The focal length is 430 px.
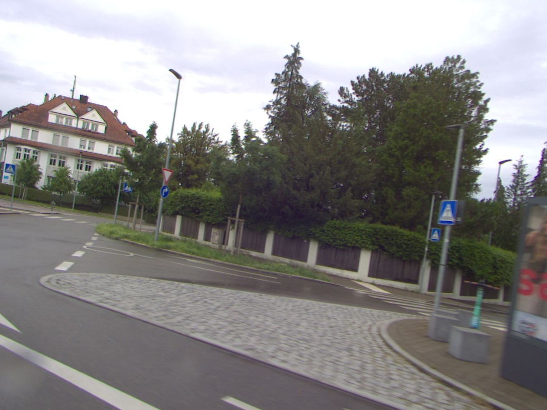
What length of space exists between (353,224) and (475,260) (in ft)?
24.2

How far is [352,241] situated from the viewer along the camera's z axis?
21.7 m

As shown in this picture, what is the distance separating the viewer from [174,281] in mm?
11618

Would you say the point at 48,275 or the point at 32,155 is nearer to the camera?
the point at 48,275

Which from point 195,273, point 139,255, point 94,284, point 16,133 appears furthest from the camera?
point 16,133

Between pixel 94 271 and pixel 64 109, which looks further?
pixel 64 109

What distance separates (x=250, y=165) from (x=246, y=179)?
2.36 ft

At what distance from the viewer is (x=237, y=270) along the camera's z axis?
18190 mm

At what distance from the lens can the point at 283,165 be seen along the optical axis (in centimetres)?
2351

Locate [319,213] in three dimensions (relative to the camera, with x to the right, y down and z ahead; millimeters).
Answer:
(2467, 440, 22986)

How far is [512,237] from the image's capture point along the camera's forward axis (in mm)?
32593

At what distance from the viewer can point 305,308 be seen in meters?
10.2

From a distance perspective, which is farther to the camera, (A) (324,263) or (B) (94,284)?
(A) (324,263)

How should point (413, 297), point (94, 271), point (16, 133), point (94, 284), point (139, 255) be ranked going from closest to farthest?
point (94, 284), point (94, 271), point (139, 255), point (413, 297), point (16, 133)

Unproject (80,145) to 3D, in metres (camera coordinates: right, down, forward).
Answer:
(-30.56, -9.03, 68.48)

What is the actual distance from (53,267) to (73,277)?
4.19 feet

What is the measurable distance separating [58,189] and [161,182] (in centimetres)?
4430

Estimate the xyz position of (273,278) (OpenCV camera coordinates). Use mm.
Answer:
(-4, 2751, 16512)

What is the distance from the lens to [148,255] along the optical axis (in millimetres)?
16996

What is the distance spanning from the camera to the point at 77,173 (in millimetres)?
68079

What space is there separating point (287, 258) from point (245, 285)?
11.2 m

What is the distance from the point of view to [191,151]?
35338mm

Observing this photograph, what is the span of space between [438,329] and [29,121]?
72.1m
